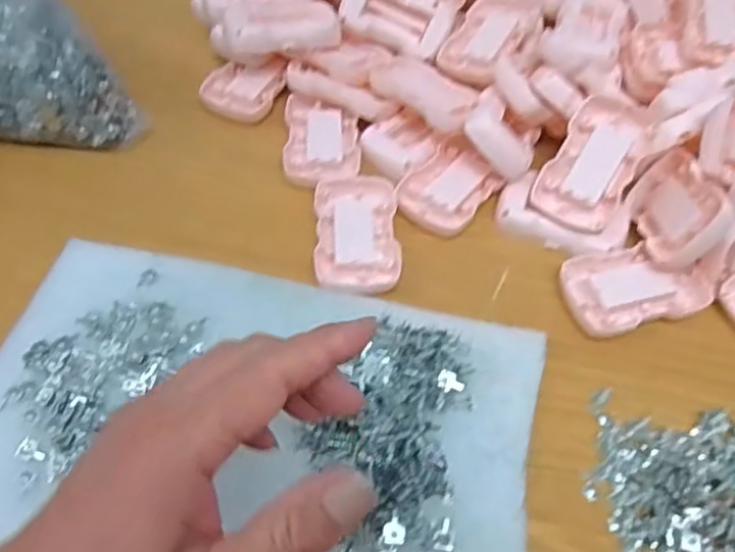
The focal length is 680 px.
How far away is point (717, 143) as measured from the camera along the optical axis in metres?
0.448

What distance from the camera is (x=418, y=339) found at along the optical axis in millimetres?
398

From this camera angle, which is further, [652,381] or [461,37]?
[461,37]

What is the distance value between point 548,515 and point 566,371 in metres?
0.085

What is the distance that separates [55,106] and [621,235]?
0.396 m

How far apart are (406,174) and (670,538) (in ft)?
0.880

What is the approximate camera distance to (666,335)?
426 mm

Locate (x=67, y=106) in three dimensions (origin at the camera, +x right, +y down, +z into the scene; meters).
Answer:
(-0.208, -0.118, 0.465)

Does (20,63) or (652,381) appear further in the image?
(20,63)

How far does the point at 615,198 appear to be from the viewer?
44.2 centimetres

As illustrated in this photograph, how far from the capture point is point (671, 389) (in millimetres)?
407

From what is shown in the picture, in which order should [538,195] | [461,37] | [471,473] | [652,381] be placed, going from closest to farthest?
[471,473], [652,381], [538,195], [461,37]

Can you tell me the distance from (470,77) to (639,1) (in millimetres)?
171

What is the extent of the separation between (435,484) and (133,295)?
8.31 inches

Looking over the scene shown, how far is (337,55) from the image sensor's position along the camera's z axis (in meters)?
0.502

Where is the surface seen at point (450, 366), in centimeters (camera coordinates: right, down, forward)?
(4.7, 5.1, 39.2)

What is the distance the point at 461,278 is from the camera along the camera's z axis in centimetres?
44.9

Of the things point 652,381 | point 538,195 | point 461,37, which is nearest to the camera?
point 652,381

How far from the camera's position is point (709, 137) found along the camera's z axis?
0.449 metres

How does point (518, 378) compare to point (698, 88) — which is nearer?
point (518, 378)

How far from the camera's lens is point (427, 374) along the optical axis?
15.04 inches

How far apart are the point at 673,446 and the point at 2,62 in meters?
0.509

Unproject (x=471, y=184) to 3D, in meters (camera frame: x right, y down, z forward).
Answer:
(0.073, -0.065, 0.478)
